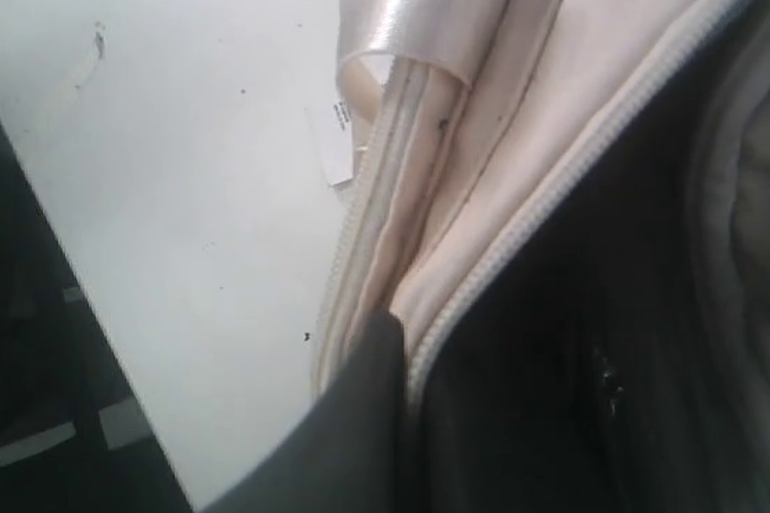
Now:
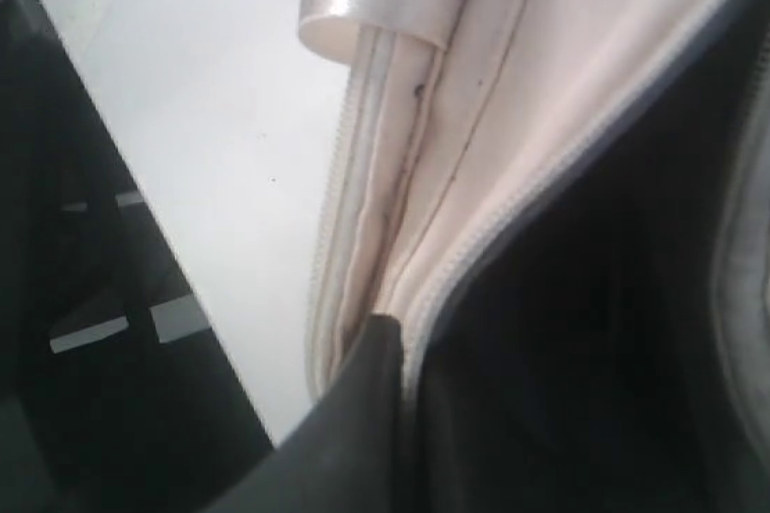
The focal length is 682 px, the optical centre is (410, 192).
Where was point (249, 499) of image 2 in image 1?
on the gripper
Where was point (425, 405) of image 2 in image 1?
on the gripper
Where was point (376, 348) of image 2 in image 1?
on the gripper
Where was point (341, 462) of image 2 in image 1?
on the gripper
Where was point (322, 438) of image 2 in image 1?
on the gripper
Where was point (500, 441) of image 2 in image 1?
on the gripper
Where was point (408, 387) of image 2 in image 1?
on the gripper
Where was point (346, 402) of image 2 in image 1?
on the gripper
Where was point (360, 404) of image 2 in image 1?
on the gripper
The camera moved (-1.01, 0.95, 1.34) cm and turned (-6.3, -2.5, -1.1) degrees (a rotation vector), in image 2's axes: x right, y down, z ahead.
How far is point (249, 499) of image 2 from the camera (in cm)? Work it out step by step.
Same point in image 1: it moves with the camera, so can't triangulate
Depth by eye ≈ 6.6 cm
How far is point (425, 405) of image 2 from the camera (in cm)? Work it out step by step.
Same point in image 1: it moves with the camera, so can't triangulate
Depth by eye ≈ 9.1 cm
